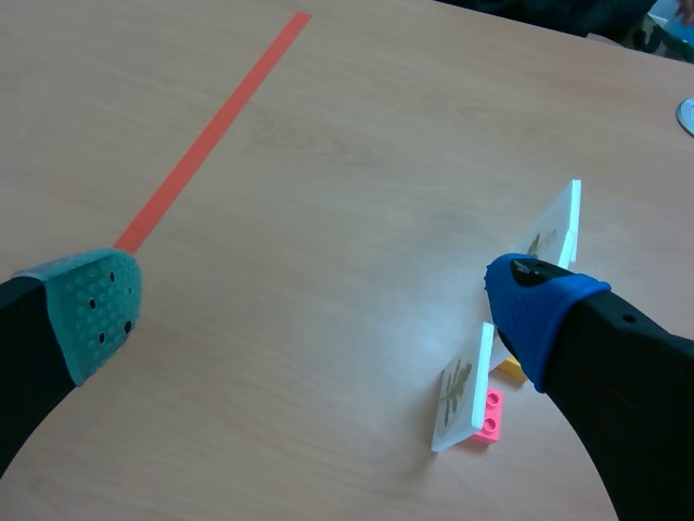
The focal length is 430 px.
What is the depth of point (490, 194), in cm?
39.0
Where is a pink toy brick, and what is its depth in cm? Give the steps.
Location: (495, 407)
Edge pixels: (482, 442), (501, 391)
Size in the image = √((501 - 482)² + (442 - 391)²) = 54 px
Real size ≈ 3.5 cm
Distance from the camera = focal length × real size / size in the image = 430 × 3.5 / 54 = 27.9 cm
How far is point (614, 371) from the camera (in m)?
0.074
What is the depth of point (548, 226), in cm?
28.6
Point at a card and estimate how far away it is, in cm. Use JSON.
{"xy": [466, 373], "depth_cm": 23.2}
